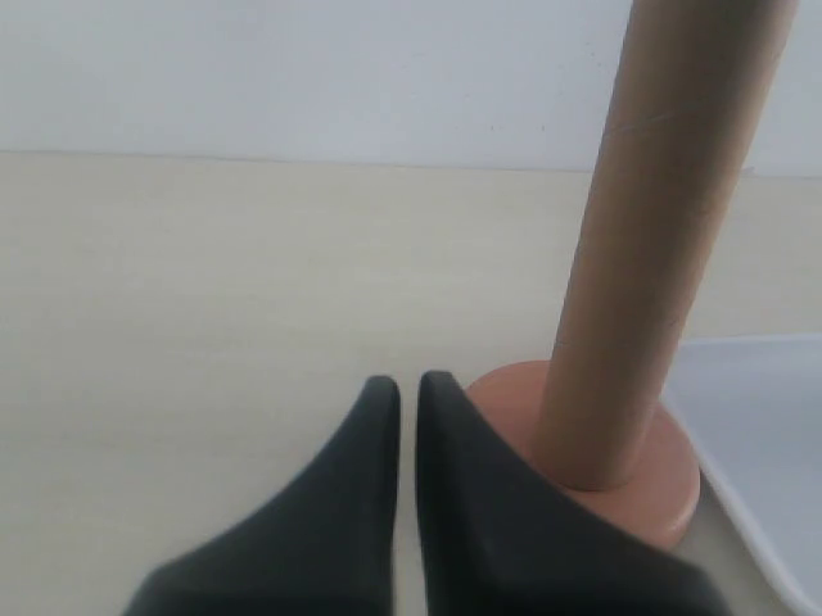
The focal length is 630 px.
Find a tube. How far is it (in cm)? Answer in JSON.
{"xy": [642, 244], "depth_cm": 23.3}
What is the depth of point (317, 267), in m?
0.521
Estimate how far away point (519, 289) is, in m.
0.500
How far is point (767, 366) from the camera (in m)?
0.425
